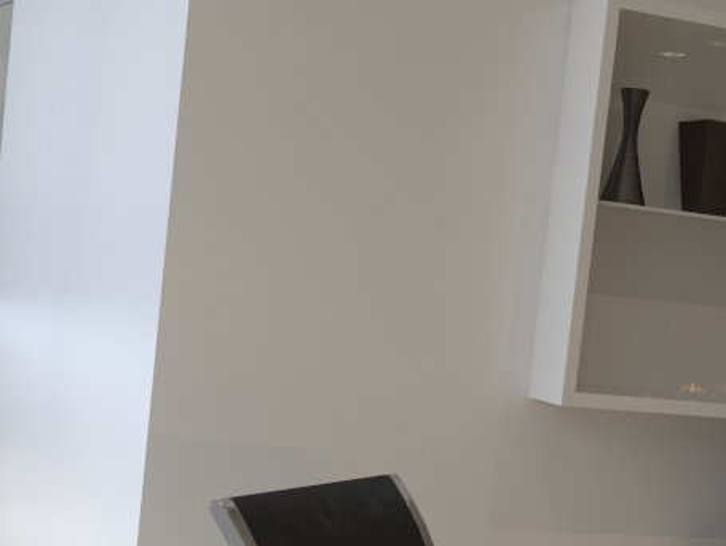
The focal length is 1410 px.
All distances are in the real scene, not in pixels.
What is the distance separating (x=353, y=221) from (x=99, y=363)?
925 mm

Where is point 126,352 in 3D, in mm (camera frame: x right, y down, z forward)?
(-556, 187, 3340)

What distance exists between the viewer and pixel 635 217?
126 inches

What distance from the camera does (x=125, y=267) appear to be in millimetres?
3460

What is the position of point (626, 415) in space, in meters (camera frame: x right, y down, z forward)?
(0.64, 0.35, 3.40)

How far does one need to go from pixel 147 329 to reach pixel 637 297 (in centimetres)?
110

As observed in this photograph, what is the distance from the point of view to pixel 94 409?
3702 mm

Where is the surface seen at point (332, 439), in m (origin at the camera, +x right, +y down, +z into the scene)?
(-0.07, 0.37, 3.16)

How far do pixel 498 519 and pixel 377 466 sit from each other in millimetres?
336

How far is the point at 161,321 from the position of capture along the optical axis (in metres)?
3.03

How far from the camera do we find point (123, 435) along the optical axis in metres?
3.29

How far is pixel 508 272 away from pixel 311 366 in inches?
20.4

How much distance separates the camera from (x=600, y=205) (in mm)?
3169

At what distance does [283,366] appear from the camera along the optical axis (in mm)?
3117

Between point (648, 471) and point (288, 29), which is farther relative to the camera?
point (648, 471)

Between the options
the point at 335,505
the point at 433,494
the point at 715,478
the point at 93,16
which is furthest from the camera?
the point at 93,16

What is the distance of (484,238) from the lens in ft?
10.7

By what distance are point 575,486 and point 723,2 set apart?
1.22 metres

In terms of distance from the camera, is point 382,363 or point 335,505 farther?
point 382,363

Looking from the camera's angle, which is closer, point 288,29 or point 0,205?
point 288,29

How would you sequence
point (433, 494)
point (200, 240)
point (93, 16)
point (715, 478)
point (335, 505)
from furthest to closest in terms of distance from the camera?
1. point (93, 16)
2. point (715, 478)
3. point (433, 494)
4. point (200, 240)
5. point (335, 505)

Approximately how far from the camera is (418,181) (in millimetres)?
3204

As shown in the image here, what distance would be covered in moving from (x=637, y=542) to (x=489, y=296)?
0.73m
